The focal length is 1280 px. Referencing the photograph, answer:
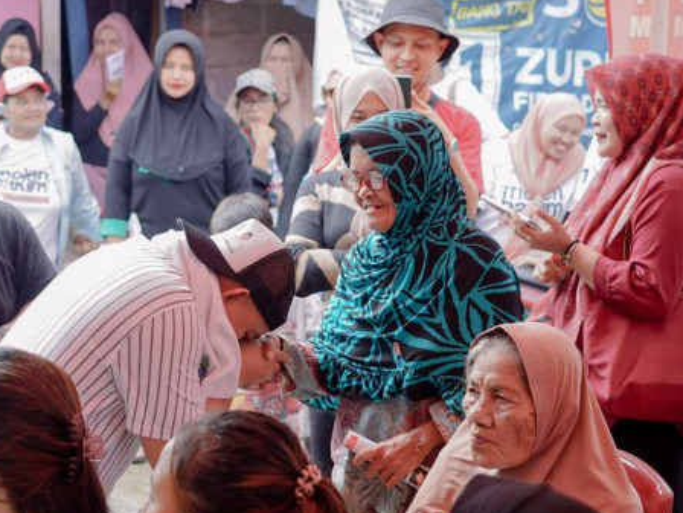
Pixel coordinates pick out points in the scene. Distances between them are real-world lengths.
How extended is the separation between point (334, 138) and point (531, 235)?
0.96m

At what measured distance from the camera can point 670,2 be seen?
12.5 ft

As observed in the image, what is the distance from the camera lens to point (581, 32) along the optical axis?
24.7ft

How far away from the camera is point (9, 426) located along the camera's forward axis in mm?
2272

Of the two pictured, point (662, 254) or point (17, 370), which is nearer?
point (17, 370)

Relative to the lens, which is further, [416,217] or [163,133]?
[163,133]

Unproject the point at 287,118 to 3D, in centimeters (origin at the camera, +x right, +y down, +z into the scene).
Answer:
(-36, -91, 841)

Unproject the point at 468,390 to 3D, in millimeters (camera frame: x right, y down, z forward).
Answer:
(264, 277, 2688)

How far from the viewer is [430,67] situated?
4.47m

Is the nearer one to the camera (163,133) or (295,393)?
(295,393)

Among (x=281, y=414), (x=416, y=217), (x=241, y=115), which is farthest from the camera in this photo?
(x=241, y=115)

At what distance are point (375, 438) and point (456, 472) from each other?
1.41 ft

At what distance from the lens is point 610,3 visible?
12.6 ft

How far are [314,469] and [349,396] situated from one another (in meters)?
1.22

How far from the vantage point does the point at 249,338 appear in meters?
2.90

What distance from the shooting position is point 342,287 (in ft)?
10.8

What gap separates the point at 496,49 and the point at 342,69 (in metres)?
1.21

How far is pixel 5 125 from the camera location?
5749 millimetres

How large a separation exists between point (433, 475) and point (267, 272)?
57 cm

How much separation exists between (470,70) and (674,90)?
4.45 meters

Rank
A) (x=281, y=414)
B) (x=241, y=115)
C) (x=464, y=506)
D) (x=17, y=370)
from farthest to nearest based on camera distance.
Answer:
(x=241, y=115)
(x=281, y=414)
(x=17, y=370)
(x=464, y=506)

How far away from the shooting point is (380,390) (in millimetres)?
3087

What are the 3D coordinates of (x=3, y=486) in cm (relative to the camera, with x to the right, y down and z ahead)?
(-60, 41, 228)
